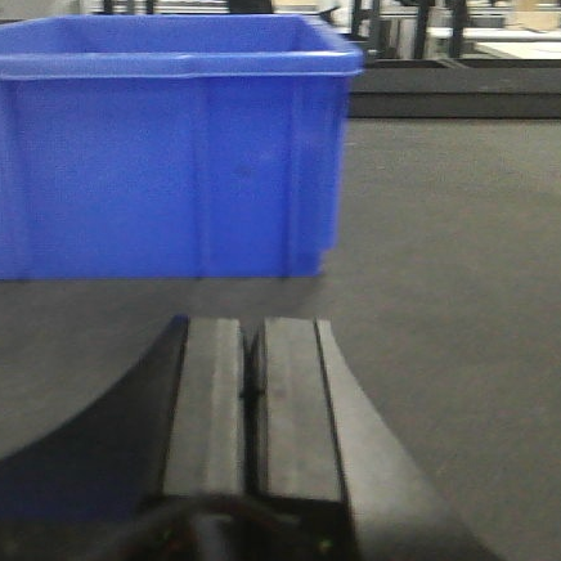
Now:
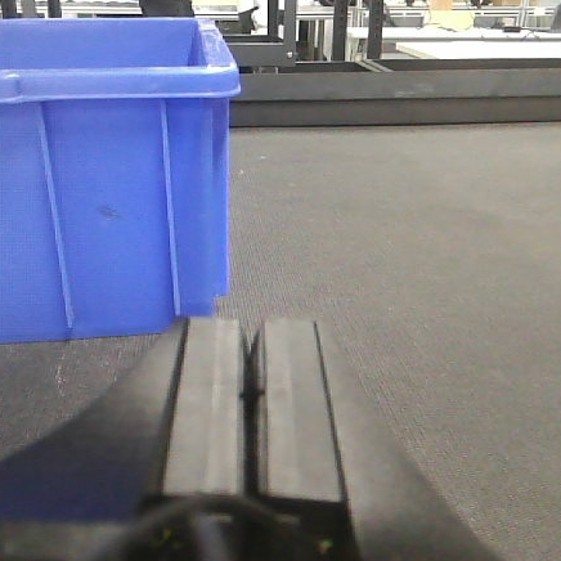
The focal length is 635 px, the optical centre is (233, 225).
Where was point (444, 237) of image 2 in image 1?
[525, 215]
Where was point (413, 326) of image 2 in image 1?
[496, 282]
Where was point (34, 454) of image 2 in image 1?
on the gripper
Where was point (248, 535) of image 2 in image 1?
on the gripper
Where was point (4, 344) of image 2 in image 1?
[150, 278]
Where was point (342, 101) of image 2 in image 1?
[427, 94]
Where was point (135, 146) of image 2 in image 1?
[268, 117]
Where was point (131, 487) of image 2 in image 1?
on the gripper
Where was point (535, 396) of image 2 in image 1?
out of view
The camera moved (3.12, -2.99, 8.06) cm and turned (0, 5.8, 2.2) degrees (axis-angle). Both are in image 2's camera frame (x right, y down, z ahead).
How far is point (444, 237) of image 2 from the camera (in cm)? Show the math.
Same point in image 1: (525, 215)
Lens distortion: small
Corrected for the turn = (525, 215) rotated by (0, -5.8, -2.2) degrees = (450, 206)
Parallax in y = 206 - 237 = -31 px
Pixels from centre = 206 - 225 = -19 px
Depth = (focal length · move down - pixels from centre · move ahead) / parallax = (635 · (-2.99) - (-19) · 8.06) / (-31) = (-1898.65 - (-153.14)) / (-31) = -1745.51 / (-31) = 56.3 cm
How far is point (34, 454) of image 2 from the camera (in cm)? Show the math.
Same point in image 1: it moves with the camera, so can't triangulate
Depth by eye ≈ 7.3 cm
